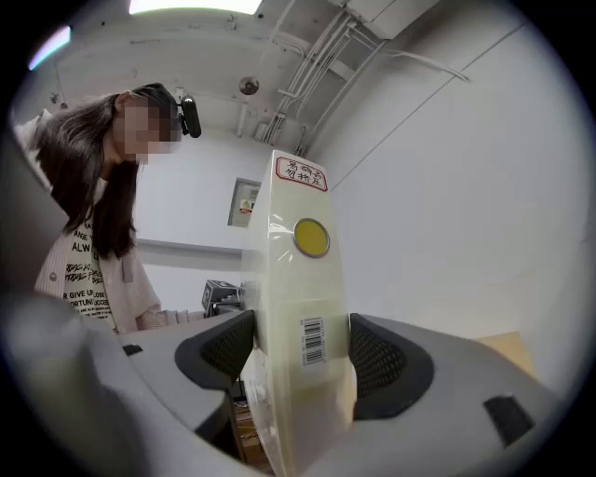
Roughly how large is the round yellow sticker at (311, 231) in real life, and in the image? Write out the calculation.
True size: about 2.9 cm
Edges: (311, 218), (311, 257)
Apparent size = 257 - 218 = 39 px
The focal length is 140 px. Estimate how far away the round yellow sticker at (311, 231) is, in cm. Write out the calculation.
Depth = focal length * true size / apparent size = 140 * 2.9 / 39 = 10.4 cm
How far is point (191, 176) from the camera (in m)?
0.98
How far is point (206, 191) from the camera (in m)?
1.01
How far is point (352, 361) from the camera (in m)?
0.08
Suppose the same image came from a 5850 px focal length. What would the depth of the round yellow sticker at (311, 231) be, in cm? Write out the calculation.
Depth = focal length * true size / apparent size = 5850 * 2.9 / 39 = 435.0 cm
